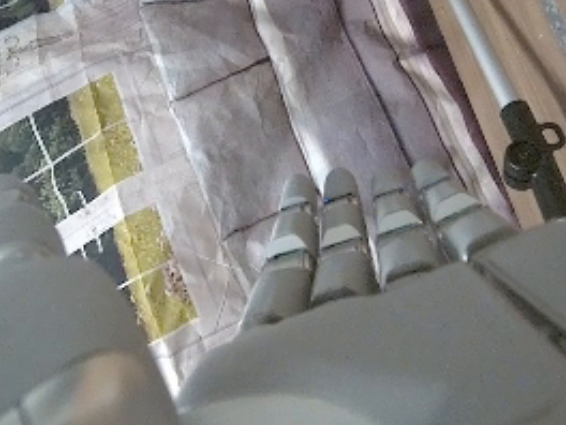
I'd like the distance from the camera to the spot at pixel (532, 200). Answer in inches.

19.3 inches.

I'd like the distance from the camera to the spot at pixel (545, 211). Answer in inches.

11.7 inches.

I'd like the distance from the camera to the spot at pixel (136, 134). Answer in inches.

24.9 inches.

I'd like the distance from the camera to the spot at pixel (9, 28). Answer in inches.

29.4 inches.

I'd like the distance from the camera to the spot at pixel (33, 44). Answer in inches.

28.0 inches.

